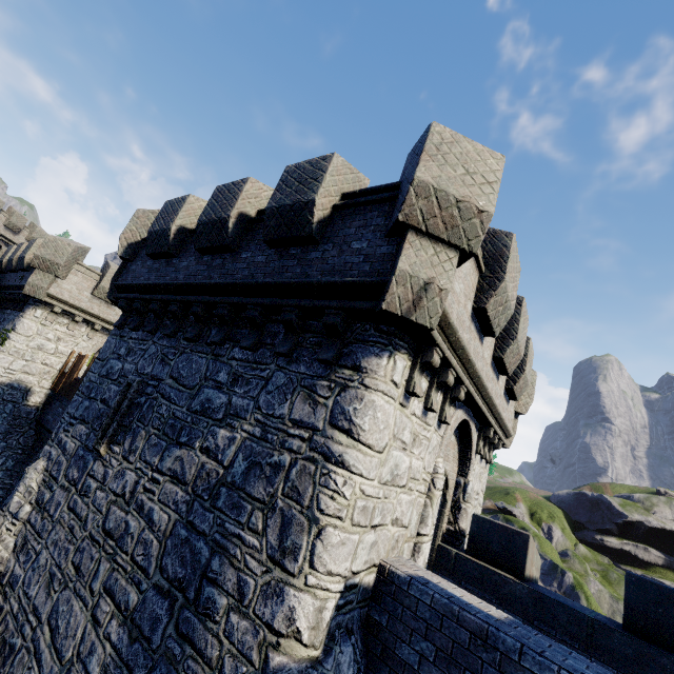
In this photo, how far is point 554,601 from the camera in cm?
678

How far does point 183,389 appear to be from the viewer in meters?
7.35

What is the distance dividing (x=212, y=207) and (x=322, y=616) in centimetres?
829

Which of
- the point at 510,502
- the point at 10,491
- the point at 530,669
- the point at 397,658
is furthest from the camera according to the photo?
the point at 510,502

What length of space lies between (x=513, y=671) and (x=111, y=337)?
11.7m

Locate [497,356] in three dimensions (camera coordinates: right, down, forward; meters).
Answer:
(4.06, 0.49, 8.52)

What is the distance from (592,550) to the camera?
181ft

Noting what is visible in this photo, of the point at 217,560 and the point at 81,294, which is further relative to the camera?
the point at 81,294

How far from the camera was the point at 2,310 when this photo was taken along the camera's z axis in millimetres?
19422

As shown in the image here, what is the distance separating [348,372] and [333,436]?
39.7 inches

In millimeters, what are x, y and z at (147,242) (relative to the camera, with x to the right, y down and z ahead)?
(-5495, -2740, 9797)

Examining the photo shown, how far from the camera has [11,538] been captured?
819cm

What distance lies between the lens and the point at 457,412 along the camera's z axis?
26.4 ft

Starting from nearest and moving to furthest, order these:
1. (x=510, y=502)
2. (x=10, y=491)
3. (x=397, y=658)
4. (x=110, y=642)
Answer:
(x=397, y=658)
(x=110, y=642)
(x=10, y=491)
(x=510, y=502)

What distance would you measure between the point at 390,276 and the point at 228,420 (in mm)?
3921

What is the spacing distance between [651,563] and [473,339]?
253 feet

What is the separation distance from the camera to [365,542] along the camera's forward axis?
16.3 feet

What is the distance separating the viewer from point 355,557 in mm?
4738

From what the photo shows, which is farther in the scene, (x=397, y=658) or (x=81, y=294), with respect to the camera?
(x=81, y=294)

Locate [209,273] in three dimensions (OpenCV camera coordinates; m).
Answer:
(-3.03, -1.51, 7.99)

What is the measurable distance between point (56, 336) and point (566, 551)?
2735 inches

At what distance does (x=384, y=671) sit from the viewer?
4.68 metres

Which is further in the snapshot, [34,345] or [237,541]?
[34,345]
